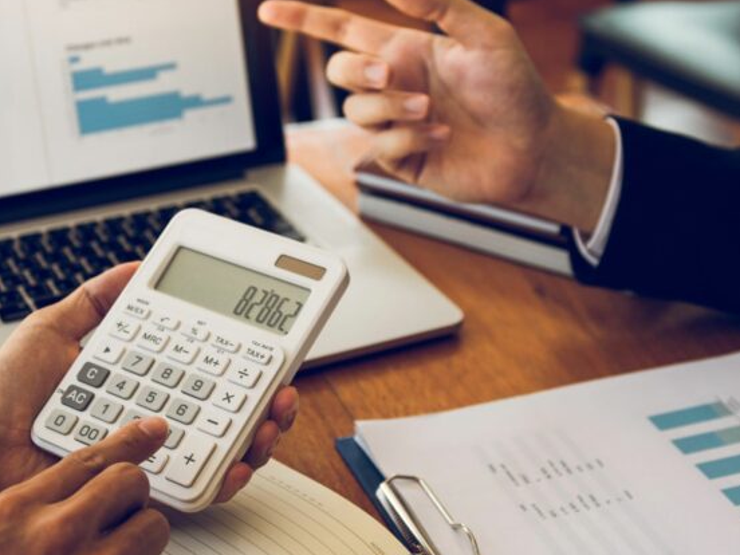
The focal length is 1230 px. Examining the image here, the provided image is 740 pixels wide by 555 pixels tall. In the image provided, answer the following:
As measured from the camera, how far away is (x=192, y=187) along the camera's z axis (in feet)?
3.43

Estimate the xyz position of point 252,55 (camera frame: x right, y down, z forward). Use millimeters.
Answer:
(-100, -190, 1046)

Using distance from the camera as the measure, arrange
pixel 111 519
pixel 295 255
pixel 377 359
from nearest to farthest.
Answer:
pixel 111 519
pixel 295 255
pixel 377 359

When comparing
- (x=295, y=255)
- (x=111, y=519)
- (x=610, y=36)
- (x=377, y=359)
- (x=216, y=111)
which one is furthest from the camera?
(x=610, y=36)

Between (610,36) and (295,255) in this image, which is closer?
(295,255)

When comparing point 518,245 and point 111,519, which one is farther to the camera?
point 518,245

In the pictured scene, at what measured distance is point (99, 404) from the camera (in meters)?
0.68

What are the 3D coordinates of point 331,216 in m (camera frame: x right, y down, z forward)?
(-0.03, -0.05, 1.03)

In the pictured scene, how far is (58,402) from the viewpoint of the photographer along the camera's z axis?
0.68 meters

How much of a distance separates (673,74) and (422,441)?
1329 millimetres

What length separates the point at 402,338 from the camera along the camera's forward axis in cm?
88

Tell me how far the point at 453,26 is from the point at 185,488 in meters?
0.44

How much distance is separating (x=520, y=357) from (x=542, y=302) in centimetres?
8

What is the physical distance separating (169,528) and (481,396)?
0.89 feet

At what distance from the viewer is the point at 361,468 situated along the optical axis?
2.47 feet

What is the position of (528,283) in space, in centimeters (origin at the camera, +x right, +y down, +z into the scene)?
(12, 0, 98)

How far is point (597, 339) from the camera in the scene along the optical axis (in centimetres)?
91

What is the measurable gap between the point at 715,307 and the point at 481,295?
6.7 inches

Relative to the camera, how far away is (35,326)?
71cm

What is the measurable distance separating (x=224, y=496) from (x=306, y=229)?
0.38m

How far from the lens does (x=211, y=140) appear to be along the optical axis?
3.43ft

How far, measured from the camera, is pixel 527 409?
0.82m

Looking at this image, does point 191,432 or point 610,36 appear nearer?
point 191,432
